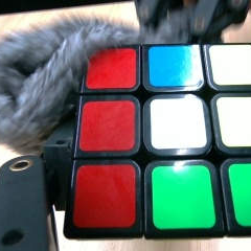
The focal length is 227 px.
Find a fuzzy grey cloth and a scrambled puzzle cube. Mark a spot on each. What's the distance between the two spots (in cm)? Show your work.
Fuzzy grey cloth: at (22, 94), depth: about 9.6 cm
Scrambled puzzle cube: at (179, 138), depth: about 7.2 cm
Gap across the image: about 6.6 cm
Depth gap = 9.6 - 7.2 = 2.4 cm
Straight-line distance = sqrt(gap across the image^2 + depth gap^2) = sqrt(6.6^2 + 2.4^2) = 7.0 cm
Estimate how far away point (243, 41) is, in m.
0.325
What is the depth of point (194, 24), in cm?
12.7
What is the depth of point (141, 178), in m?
0.068
